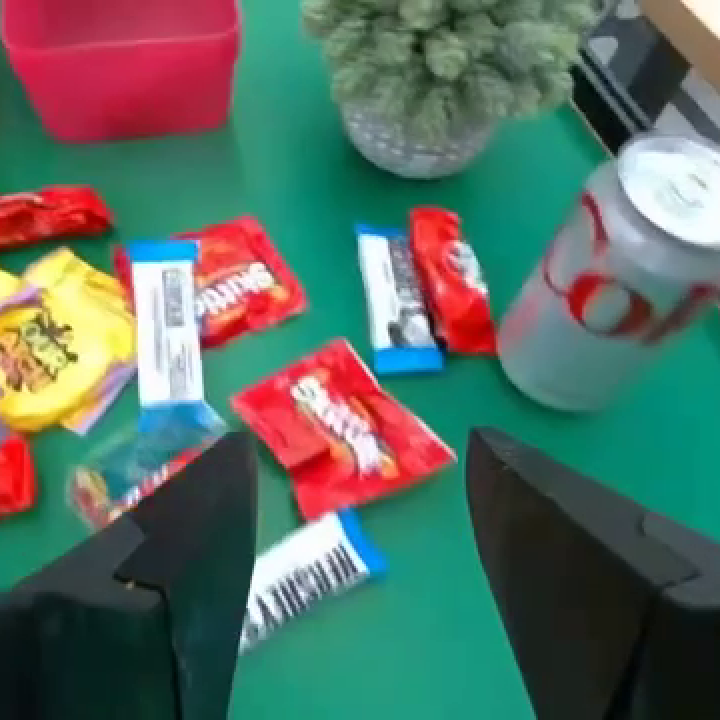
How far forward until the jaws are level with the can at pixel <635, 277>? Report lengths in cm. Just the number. 13.1
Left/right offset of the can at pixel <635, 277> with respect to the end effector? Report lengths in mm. 111 right
